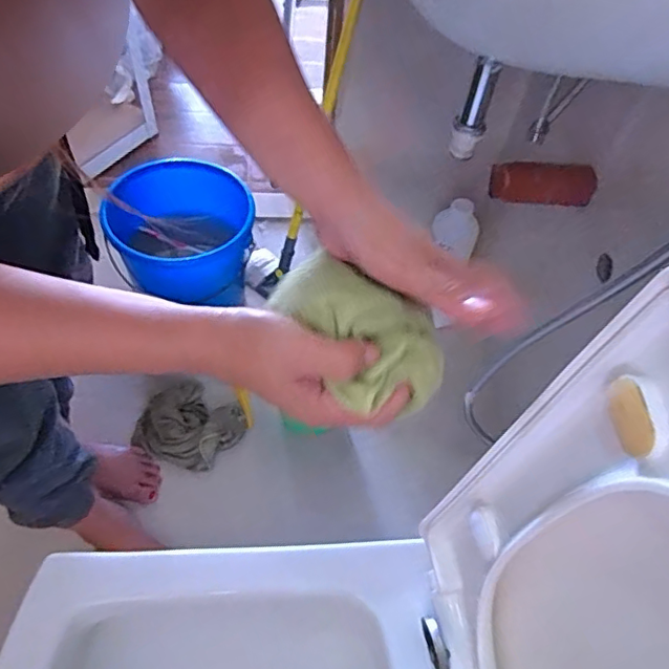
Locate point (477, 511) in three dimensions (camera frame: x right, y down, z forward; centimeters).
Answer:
(11.2, 13.8, 46.4)

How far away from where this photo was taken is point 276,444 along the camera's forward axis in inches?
41.91

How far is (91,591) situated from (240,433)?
0.511m

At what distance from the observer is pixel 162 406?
1.038 meters

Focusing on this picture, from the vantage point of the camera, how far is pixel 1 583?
3.286 ft

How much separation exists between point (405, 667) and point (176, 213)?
0.883 metres

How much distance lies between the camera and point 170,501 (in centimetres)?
98.0

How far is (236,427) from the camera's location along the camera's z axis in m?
1.048

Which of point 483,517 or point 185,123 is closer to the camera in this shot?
point 483,517

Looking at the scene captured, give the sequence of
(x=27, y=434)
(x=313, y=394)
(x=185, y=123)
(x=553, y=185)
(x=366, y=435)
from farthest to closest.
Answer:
(x=185, y=123), (x=366, y=435), (x=553, y=185), (x=27, y=434), (x=313, y=394)

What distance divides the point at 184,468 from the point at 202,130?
39.41 inches

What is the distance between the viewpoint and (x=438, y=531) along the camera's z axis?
1.782ft

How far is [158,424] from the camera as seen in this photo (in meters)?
1.029

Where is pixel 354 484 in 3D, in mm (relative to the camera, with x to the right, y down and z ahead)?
(36, 263, 1036)

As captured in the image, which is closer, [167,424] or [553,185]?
[553,185]

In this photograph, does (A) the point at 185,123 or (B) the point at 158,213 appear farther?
(A) the point at 185,123

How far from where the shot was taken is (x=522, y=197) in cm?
80.3

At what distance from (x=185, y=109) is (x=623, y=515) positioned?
154.1 centimetres

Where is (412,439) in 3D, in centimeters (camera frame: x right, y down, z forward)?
(13.7, 18.5, 104.3)

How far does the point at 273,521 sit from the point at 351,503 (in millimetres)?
137

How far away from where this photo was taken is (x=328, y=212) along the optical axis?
13.87 inches

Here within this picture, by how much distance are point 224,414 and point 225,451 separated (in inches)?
2.58

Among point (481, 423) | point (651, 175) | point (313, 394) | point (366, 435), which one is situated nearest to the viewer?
point (313, 394)
